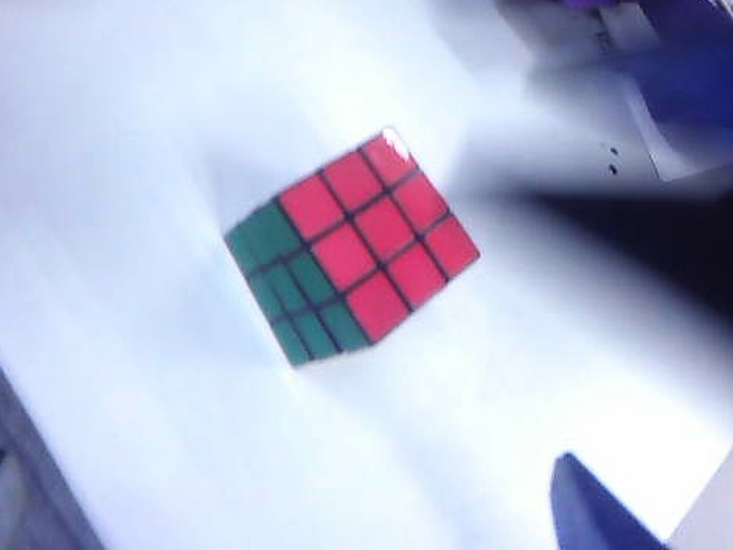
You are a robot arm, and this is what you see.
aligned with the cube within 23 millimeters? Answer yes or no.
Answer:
No.
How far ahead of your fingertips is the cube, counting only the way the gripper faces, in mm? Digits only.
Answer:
122
